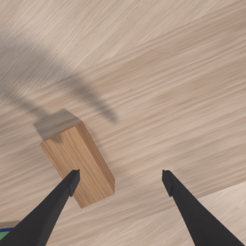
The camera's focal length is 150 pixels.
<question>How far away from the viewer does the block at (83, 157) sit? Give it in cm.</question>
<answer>20.0 centimetres</answer>
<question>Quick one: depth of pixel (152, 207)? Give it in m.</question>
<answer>0.261 metres</answer>
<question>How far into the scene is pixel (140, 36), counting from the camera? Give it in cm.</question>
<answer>20.4 centimetres</answer>
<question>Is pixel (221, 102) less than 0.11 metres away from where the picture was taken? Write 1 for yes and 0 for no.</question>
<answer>0</answer>
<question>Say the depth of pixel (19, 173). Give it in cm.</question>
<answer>24.3 centimetres</answer>
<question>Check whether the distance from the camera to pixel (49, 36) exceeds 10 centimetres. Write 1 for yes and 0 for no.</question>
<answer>1</answer>
